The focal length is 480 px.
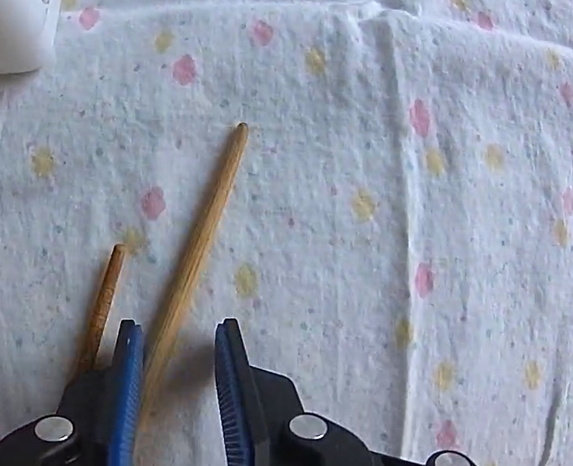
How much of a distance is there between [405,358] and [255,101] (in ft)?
0.29

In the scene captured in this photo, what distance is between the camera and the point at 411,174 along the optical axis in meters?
0.14

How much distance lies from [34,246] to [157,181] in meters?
0.04

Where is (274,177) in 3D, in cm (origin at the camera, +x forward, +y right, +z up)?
(13.7, -0.3, 1.6)

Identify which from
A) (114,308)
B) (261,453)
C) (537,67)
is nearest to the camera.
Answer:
(261,453)

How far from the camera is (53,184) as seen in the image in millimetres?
128

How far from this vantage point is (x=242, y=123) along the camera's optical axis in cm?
13.8

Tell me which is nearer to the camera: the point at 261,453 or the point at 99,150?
the point at 261,453

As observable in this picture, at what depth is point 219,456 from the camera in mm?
124

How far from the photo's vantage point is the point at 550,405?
0.14 meters

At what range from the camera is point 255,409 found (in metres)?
0.08

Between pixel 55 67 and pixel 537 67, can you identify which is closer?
pixel 55 67

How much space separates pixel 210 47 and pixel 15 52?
0.06 m

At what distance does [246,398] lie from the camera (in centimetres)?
8.6

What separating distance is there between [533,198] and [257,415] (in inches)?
4.73

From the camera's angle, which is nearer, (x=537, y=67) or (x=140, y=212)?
(x=140, y=212)

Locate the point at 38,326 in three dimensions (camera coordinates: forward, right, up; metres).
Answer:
(0.122, -0.070, -0.028)

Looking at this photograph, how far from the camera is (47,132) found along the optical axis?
0.13 m

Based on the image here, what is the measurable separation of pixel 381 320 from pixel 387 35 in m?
0.09

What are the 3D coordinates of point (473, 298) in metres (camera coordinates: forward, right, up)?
(0.140, 0.059, -0.020)

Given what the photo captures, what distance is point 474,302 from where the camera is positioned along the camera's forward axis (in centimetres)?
14.0

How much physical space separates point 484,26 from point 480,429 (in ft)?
0.45

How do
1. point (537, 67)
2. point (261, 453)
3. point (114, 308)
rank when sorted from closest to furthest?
point (261, 453), point (114, 308), point (537, 67)
